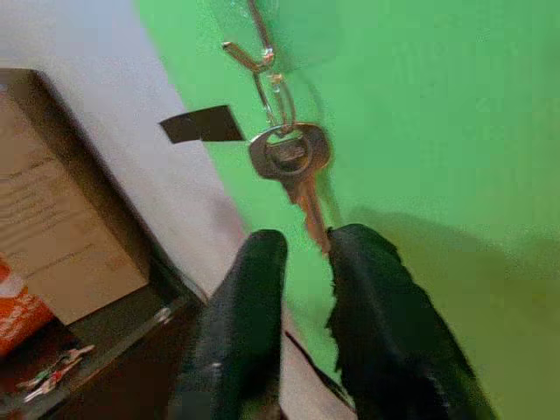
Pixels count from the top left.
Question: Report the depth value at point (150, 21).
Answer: Estimated at 162 millimeters.

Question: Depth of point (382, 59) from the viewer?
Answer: 80 millimeters from the camera.

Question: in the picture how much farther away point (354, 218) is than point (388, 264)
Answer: Point (354, 218) is farther by 42 millimeters.

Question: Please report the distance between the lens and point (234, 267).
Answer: Roughly 78 millimeters.

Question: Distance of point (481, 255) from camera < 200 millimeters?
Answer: Yes

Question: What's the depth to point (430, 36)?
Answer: Depth: 70 millimeters.

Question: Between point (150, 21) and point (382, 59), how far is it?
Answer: Roughly 128 millimeters.

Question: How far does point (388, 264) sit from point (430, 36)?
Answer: About 48 millimeters.

